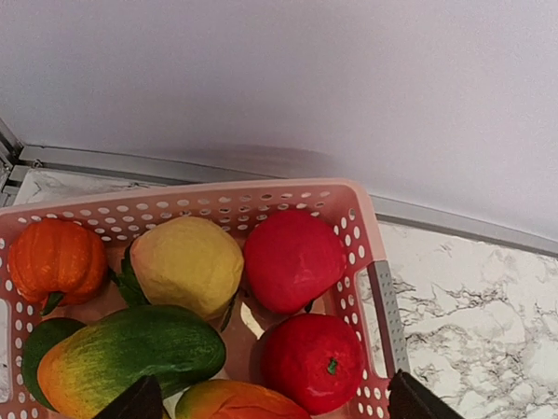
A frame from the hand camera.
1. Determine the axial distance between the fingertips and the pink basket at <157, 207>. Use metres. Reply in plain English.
In the pointing direction, the distance still to close between the jaws and the pink basket at <157, 207> is 0.140 metres.
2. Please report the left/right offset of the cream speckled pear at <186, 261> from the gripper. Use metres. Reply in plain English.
With respect to the gripper tips, the lateral displacement of the cream speckled pear at <186, 261> is 0.055 metres to the left.
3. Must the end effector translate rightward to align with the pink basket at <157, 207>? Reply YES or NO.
NO
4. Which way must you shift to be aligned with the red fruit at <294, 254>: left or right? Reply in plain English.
The lateral correction needed for the red fruit at <294, 254> is to the right.
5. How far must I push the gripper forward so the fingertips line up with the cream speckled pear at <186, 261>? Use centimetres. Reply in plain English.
Along the gripper's pointing direction, the cream speckled pear at <186, 261> lies ahead of the fingertips by 10.5 centimetres.
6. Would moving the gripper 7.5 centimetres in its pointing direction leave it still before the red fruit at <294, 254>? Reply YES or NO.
YES
